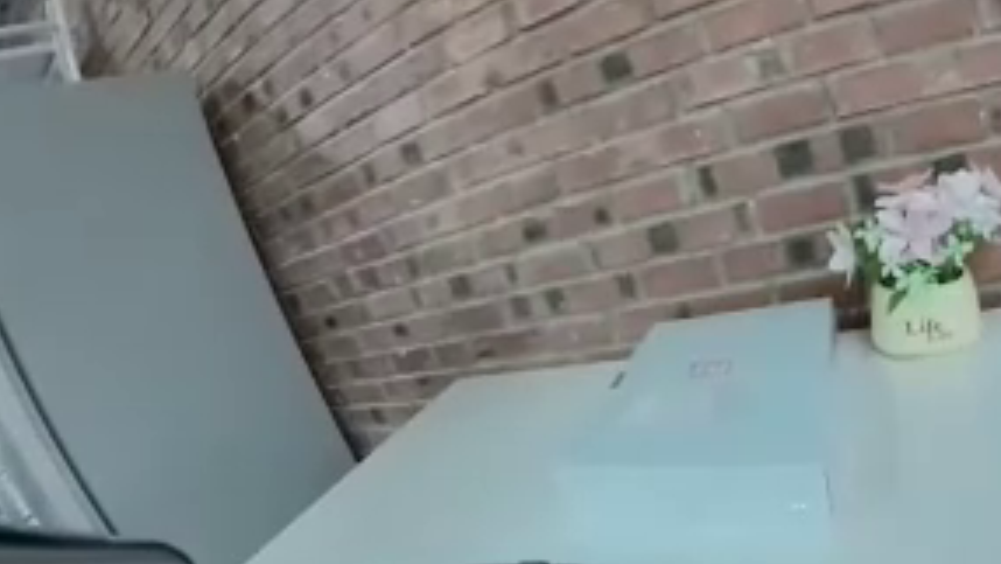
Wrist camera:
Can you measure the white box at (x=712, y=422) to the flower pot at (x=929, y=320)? About 27.3 cm
